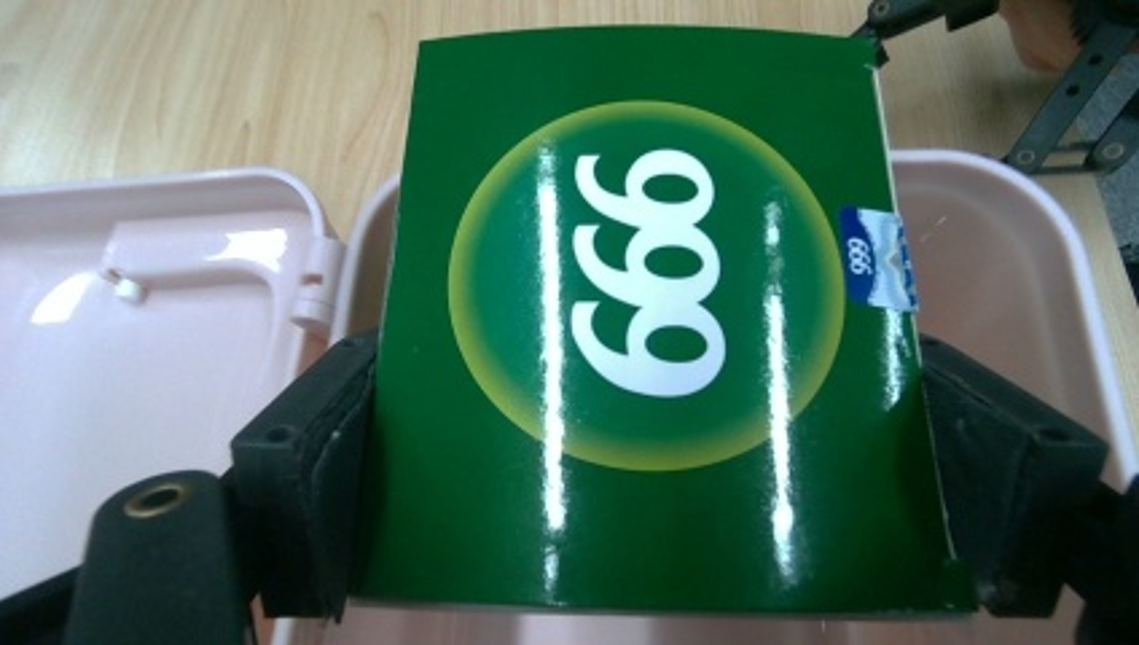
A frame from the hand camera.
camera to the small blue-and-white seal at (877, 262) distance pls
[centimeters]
About 7.3 centimeters
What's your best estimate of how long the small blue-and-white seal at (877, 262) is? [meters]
About 0.013 meters
